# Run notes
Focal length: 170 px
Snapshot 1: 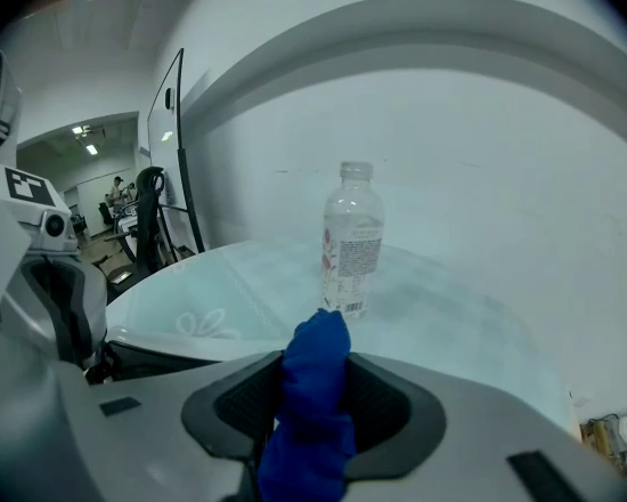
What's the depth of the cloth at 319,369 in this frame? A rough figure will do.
8 centimetres
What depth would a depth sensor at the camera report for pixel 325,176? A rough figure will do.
63 centimetres
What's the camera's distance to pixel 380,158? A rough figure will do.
49 centimetres
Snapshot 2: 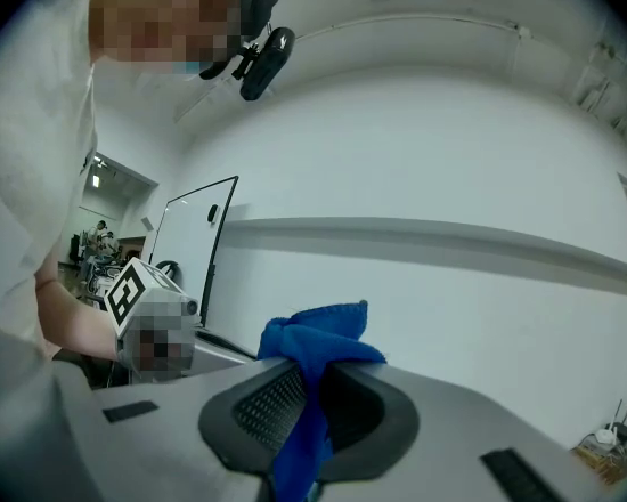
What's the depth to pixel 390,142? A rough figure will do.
82 centimetres
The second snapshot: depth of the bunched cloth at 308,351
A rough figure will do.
9 centimetres
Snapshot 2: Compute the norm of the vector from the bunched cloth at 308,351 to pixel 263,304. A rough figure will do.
104 centimetres
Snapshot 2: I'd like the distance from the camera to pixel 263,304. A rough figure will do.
104 centimetres
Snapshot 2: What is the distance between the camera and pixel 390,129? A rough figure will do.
85 centimetres
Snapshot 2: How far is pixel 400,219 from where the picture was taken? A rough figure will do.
71 centimetres
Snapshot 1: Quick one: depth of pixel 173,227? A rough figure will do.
212 centimetres
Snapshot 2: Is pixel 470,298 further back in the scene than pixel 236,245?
no
